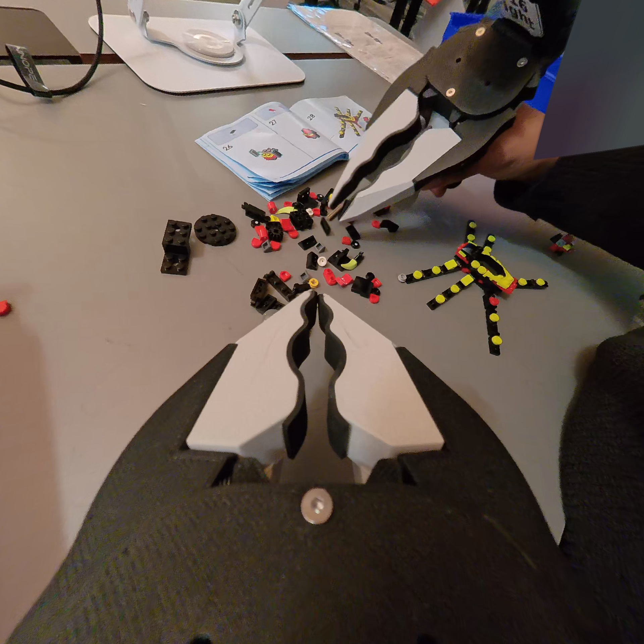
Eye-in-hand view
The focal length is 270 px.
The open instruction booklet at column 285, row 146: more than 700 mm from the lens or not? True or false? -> False.
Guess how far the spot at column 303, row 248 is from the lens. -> 234 mm.
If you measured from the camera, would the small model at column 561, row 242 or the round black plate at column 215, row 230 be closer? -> The round black plate.
